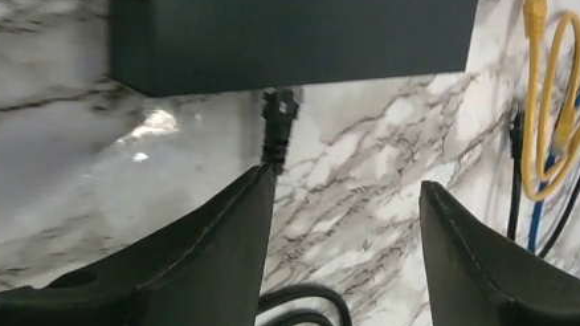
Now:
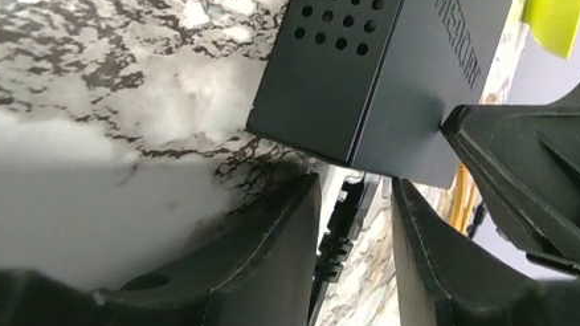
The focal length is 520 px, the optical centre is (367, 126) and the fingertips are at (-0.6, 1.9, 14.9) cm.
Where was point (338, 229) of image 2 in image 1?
[269, 131]
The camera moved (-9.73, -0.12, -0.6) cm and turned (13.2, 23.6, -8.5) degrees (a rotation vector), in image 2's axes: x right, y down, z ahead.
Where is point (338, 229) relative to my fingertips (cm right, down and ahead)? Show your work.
Match in image 1: (269, 131)
Lens distortion: small
Corrected for the turn = (269, 131) rotated by (-13.2, -23.6, 8.5) degrees = (-4, 231)
Shift in x = -4 - 338 = -342 px
Pixels from centre = -4 - 367 = -371 px
Depth = (focal length * move right - pixels from centre * move ahead) / shift = (520 * (-9.73) - (-371) * (-0.6)) / (-342) = (-5059.6 - 222.6) / (-342) = -5282.2 / (-342) = 15.4 cm
Right of the camera = (x - centre x) * depth / focal length = (338 - 367) * 15.4 / 520 = -0.9 cm
Down from the camera = (y - centre y) * depth / focal length = (229 - 126) * 15.4 / 520 = 3.1 cm
From the fingertips = (right, down, depth) - fingertips = (-0.9, 3.1, 15.4) - (-0.6, 1.9, 14.9) = (-0.3, 1.2, 0.5) cm
Would the fingertips close on that exact spot? maybe
